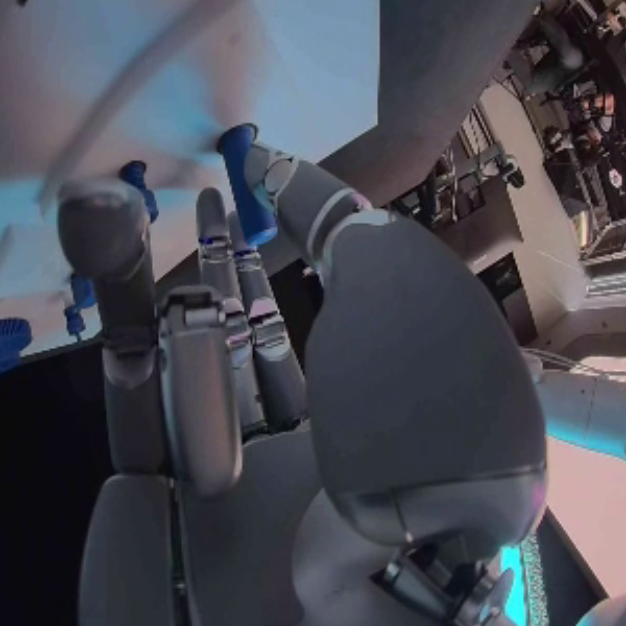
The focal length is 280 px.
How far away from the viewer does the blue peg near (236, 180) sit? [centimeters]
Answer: 11.3
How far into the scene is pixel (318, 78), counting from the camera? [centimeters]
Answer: 11.9
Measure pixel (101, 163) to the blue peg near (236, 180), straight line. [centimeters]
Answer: 5.8
